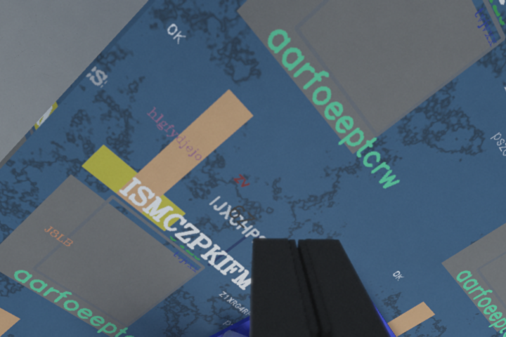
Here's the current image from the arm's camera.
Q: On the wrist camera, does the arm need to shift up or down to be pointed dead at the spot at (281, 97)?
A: up
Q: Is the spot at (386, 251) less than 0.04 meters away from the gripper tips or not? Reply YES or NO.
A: NO
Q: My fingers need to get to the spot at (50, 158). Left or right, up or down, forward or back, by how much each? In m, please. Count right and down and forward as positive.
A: (-0.094, -0.010, 0.057)
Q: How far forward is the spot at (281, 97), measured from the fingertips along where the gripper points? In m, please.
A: 0.061
